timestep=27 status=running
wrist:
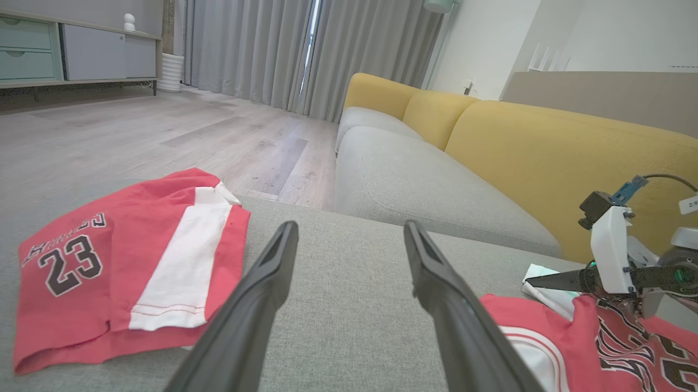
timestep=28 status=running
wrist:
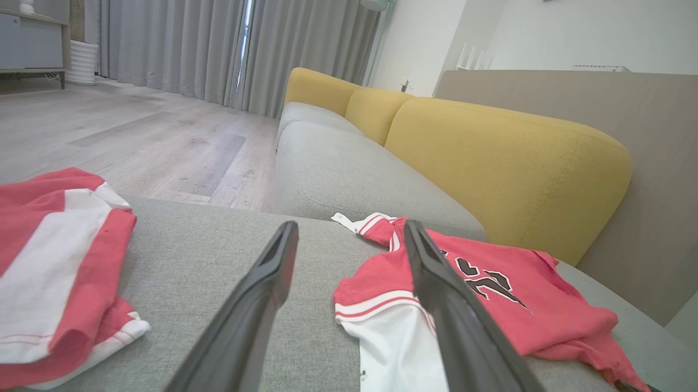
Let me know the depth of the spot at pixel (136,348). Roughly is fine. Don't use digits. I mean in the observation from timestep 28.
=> One hundred sixty-six millimetres
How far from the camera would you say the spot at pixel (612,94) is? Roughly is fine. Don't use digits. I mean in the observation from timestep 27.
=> Nine hundred eighty-four millimetres
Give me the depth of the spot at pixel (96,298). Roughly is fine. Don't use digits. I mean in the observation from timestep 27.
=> One hundred sixty-seven millimetres
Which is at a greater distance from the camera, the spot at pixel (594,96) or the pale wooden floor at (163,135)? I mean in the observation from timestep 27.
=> The pale wooden floor at (163,135)
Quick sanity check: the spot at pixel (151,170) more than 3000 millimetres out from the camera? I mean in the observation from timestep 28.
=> Nope
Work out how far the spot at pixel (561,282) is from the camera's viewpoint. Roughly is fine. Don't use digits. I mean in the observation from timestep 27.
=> Three hundred seven millimetres
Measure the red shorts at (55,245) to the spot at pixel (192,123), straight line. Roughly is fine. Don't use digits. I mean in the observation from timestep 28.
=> Two thousand two hundred ninety-nine millimetres
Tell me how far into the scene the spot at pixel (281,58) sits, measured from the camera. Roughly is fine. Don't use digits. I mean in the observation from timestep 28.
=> Three thousand one hundred nineteen millimetres
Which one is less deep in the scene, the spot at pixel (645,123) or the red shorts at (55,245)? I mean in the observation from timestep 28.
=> The red shorts at (55,245)
